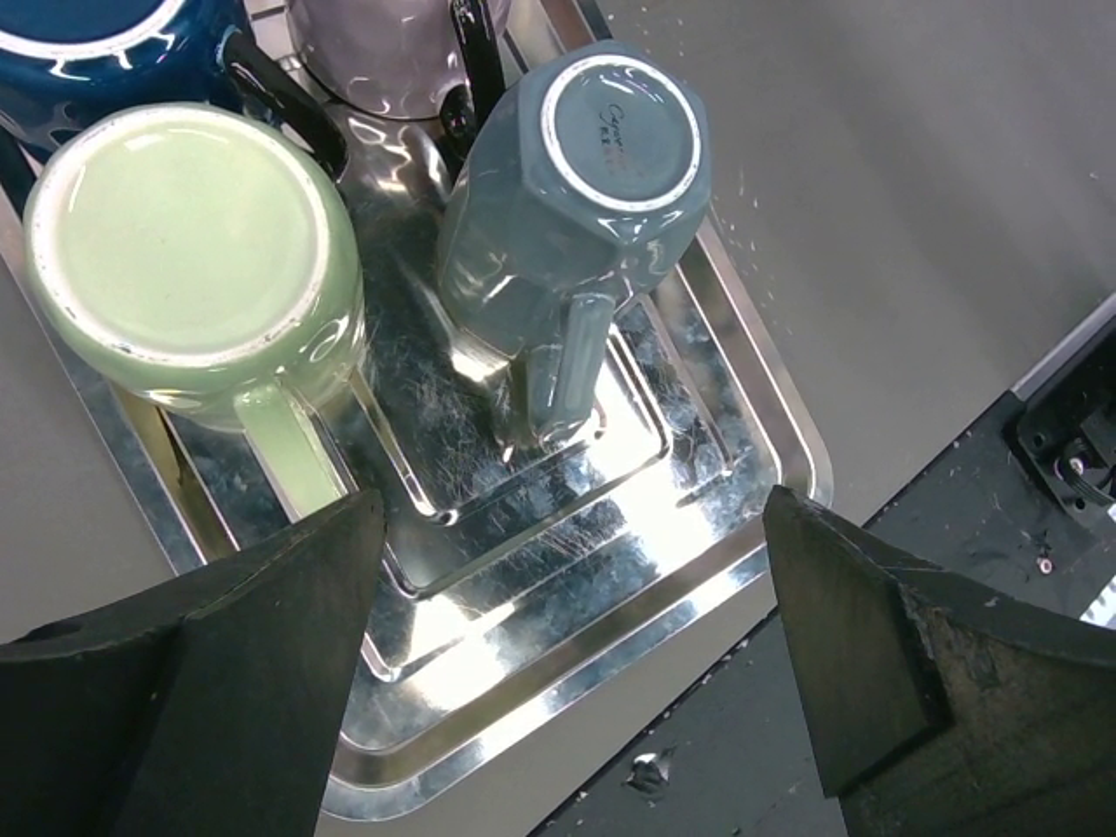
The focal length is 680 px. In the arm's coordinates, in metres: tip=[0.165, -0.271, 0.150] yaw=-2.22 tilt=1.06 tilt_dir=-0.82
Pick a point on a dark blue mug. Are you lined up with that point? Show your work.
Dark blue mug: pixel (79, 60)
Going straight down, the gripper lands at: (480, 520)
Offset right in the image: about -0.123 m
Offset up in the image: about 0.119 m
Image right, in the arm's axes = (cos(yaw), sin(yaw)) = (cos(-2.22), sin(-2.22)) = (-0.605, -0.797)
Image up, in the arm's axes = (-sin(yaw), cos(yaw)) = (0.797, -0.605)
Move = offset right * image right + offset up * image up = -0.123 * (-0.605, -0.797) + 0.119 * (0.797, -0.605) = (0.169, 0.026) m
Target = tip + move = (0.165, -0.271) + (0.169, 0.026) = (0.334, -0.245) m
Distance to move = sqrt(0.169^2 + 0.026^2) = 0.171 m
Lined up (within 0.02 m)? 0.171 >= 0.02, so no
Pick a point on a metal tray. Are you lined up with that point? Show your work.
Metal tray: pixel (541, 567)
Going straight down, the gripper lands at: (480, 520)
Offset right in the image: about 0.026 m
Offset up in the image: about -0.019 m
Image right, in the arm's axes = (cos(yaw), sin(yaw)) = (cos(-2.22), sin(-2.22)) = (-0.605, -0.797)
Image up, in the arm's axes = (-sin(yaw), cos(yaw)) = (0.797, -0.605)
Move = offset right * image right + offset up * image up = 0.026 * (-0.605, -0.797) + (-0.019) * (0.797, -0.605) = (-0.031, -0.009) m
Target = tip + move = (0.165, -0.271) + (-0.031, -0.009) = (0.134, -0.280) m
Distance to move = sqrt((-0.031)^2 + (-0.009)^2) = 0.032 m
Lined up (within 0.02 m)? 0.032 >= 0.02, so no
